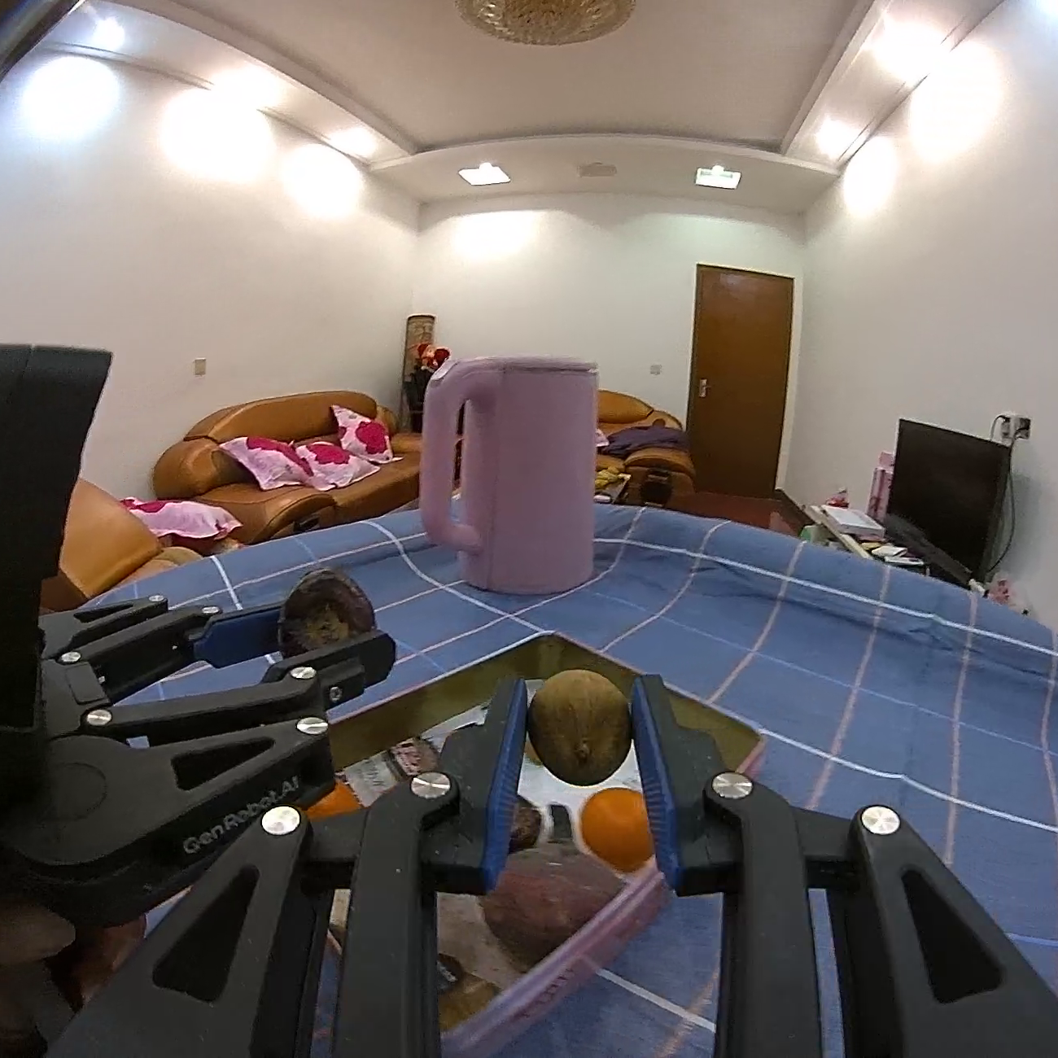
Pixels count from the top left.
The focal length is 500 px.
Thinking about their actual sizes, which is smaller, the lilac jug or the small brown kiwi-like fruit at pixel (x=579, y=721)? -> small brown kiwi-like fruit
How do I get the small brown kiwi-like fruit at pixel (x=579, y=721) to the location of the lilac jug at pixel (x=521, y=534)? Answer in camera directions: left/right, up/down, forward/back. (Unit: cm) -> left: 4.9; up: 6.0; forward: 33.7
